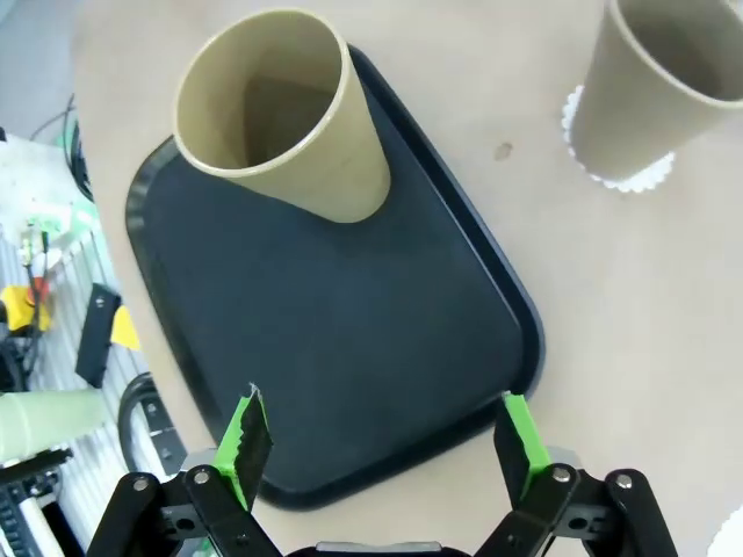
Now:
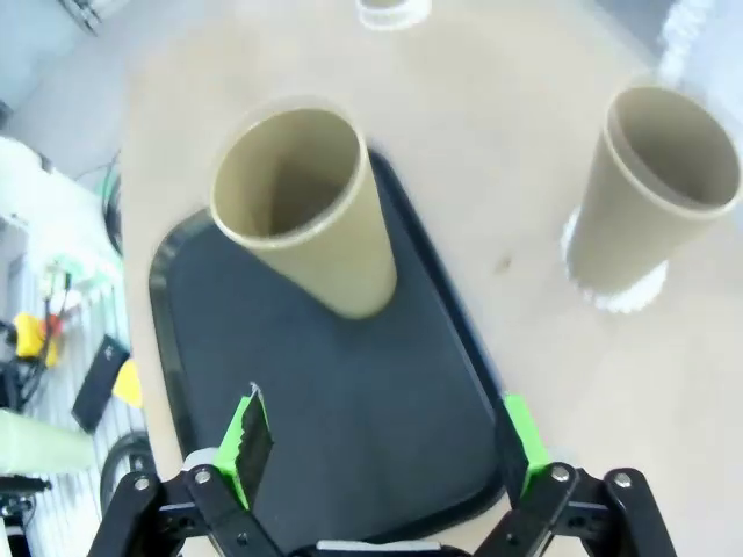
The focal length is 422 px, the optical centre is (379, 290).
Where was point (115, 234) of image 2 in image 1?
[84, 181]
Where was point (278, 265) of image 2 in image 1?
[260, 188]
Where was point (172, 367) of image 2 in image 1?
[166, 308]
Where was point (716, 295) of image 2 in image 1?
[723, 181]
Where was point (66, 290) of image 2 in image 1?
[45, 250]
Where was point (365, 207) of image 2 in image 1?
[350, 112]
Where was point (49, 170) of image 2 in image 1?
[5, 138]
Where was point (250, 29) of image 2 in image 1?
out of view
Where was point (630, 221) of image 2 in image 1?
[648, 110]
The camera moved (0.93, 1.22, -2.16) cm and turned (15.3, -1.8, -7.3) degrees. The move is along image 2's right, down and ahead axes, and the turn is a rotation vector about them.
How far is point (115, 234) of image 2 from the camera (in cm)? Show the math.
Match in image 1: (84, 181)
Lens distortion: too large to triangulate
Depth ≈ 58.5 cm
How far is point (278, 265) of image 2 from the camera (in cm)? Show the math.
Match in image 1: (260, 188)
Lens distortion: small
Corrected for the turn = (260, 188) rotated by (-15.3, 1.8, 7.3) degrees = (284, 290)
Parallax in y = 290 − 265 = 25 px
Pixels from centre = 290 − 290 = 0 px
Depth = (focal length × move down − pixels from centre × move ahead) / parallax = (422 × 1.22 − 0 × (-2.16)) / 25 = (514.84 − 0) / 25 = 514.84 / 25 = 20.6 cm
